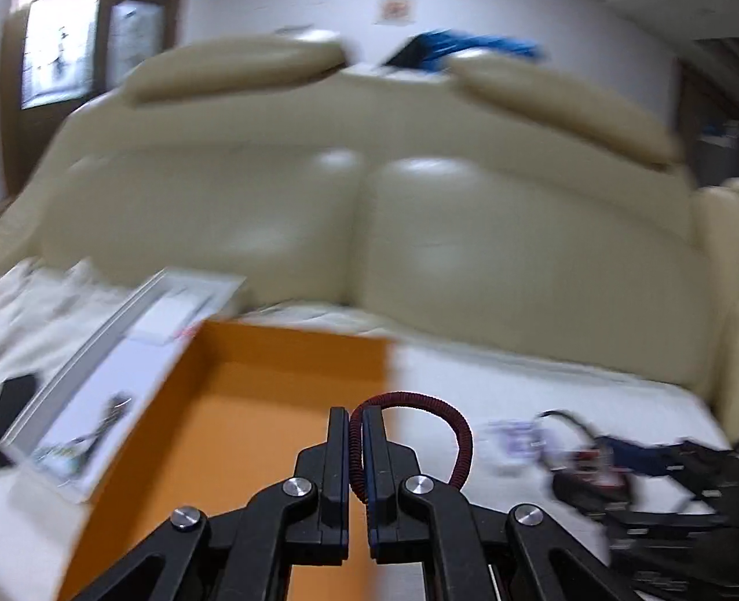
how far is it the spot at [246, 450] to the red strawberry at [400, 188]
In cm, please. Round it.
There isn't a red strawberry in this view.

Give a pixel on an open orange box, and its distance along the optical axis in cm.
[244, 420], 32 centimeters

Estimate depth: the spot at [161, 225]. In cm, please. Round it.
The camera is separated from the spot at [161, 225] by 51 centimeters.

